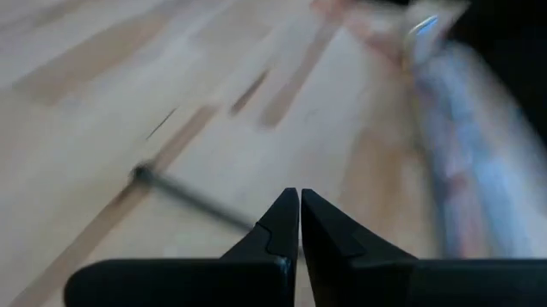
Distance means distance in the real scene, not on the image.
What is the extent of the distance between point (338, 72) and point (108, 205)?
6.25 inches

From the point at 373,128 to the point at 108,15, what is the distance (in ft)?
0.630

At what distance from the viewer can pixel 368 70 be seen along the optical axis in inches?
7.88

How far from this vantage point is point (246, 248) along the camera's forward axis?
6.0 centimetres

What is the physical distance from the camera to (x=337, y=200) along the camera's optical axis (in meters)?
0.136

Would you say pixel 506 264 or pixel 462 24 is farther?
pixel 462 24

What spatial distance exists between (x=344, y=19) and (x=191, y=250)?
0.719ft

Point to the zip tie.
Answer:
[244, 223]

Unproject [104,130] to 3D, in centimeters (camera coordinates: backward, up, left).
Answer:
(-13.8, 1.2, 8.4)

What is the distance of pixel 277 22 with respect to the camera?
217 mm

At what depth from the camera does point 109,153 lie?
0.131 meters

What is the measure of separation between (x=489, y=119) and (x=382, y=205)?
119mm

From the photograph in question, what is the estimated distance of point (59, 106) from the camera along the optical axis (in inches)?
5.57

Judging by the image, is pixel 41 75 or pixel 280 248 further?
pixel 41 75

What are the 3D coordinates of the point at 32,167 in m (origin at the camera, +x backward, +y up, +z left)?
(-0.121, -0.006, 0.106)

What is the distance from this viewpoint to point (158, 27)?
0.627 feet

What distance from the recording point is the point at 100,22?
0.184 meters

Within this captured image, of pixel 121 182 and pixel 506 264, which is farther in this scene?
pixel 121 182
